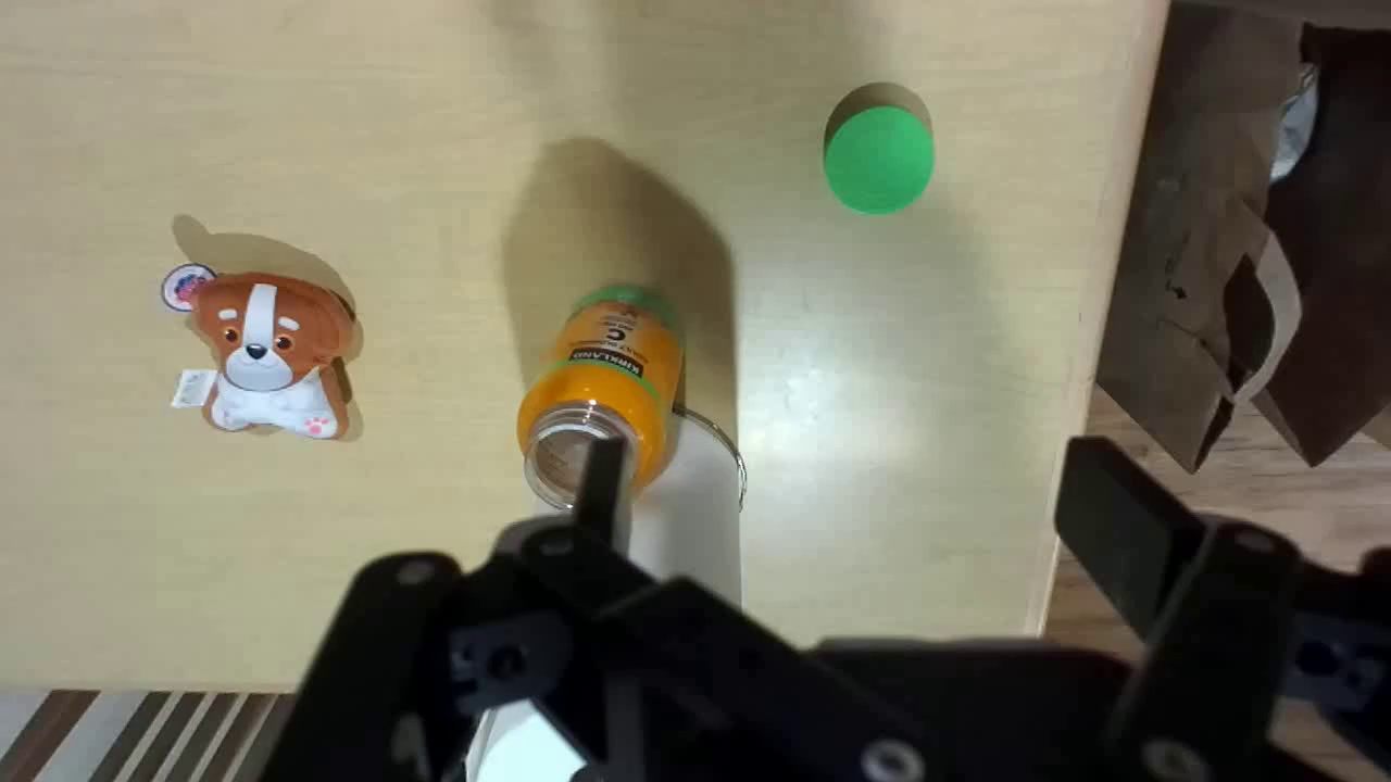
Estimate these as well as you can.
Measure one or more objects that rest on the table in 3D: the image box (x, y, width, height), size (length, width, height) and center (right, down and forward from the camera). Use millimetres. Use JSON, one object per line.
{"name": "plush dog toy", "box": [192, 274, 161, 165], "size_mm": [119, 101, 61], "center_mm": [-309, -31, 599]}

